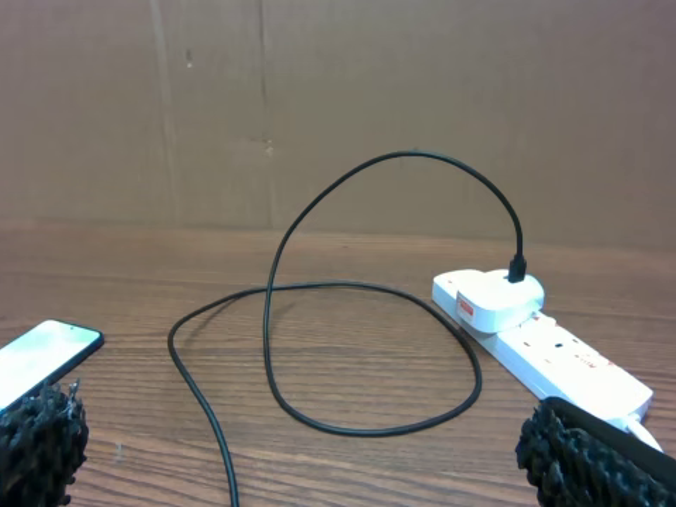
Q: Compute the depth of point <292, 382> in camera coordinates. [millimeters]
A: 368 millimetres
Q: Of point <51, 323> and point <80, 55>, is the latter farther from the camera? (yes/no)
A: yes
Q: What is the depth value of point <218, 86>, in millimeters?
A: 580 millimetres
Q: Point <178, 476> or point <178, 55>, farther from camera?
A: point <178, 55>
